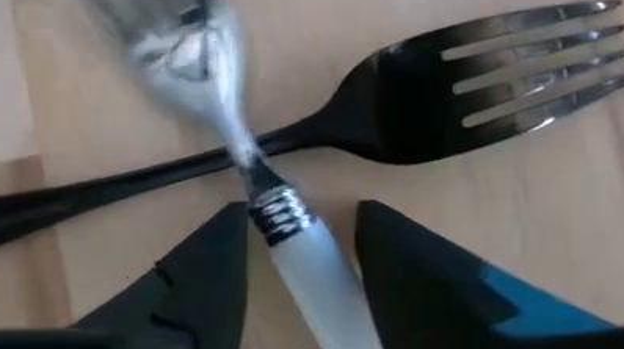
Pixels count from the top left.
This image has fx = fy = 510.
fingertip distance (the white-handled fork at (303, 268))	0.015 m.
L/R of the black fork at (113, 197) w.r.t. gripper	Left.
